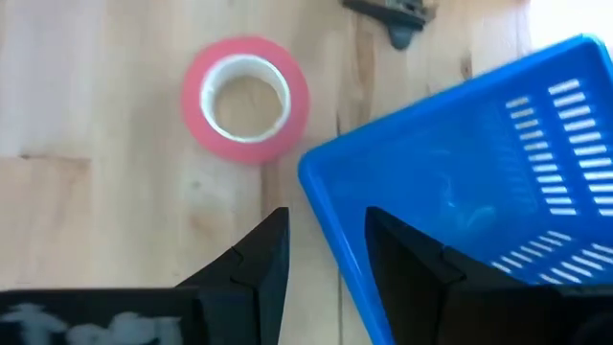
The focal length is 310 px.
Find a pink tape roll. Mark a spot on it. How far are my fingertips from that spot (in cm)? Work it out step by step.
Where the fingertips would meet: at (335, 224), depth ≈ 10.9 cm
Pink tape roll: at (239, 57), depth ≈ 15.2 cm
Forward = object depth - fingertip depth = 15.2 - 10.9 = 4.3 cm
Right of the fingertips ≈ -4.3 cm
Down from the fingertips ≈ -7.4 cm
Straight-line distance = sqrt(forward^2 + right^2 + down^2) = sqrt(4.3^2 + (-4.3)^2 + (-7.4)^2) = 9.6 cm
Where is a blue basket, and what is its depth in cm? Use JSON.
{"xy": [482, 164], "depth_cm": 19.2}
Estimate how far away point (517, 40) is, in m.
0.203
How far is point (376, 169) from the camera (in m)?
0.182
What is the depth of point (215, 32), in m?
0.175
